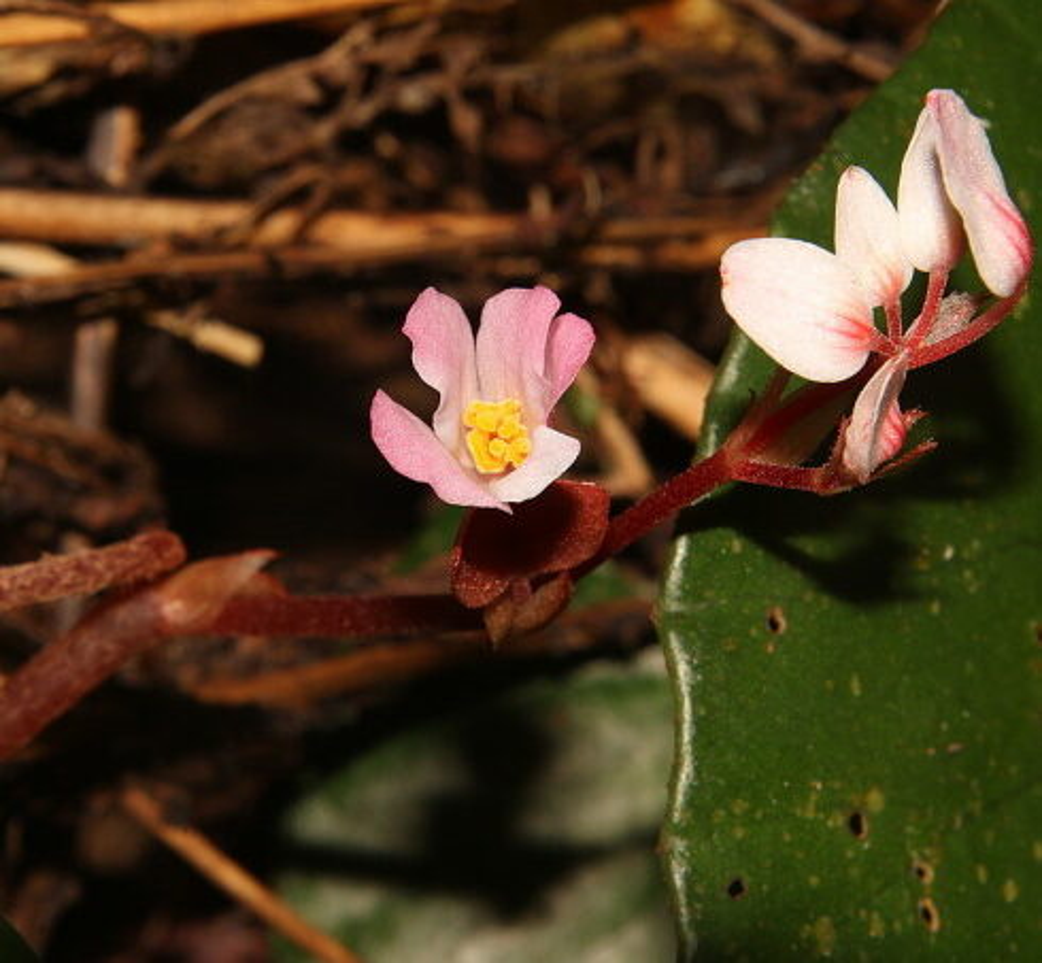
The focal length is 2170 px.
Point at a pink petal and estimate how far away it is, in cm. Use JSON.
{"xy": [981, 194], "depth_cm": 13.9}
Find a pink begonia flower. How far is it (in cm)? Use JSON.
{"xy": [879, 273], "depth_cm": 14.4}
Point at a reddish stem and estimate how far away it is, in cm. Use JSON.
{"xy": [341, 615], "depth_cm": 16.5}
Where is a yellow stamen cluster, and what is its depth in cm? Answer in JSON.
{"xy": [496, 436], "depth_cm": 15.3}
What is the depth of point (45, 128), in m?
0.23
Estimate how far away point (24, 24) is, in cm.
21.2
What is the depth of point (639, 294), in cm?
24.7
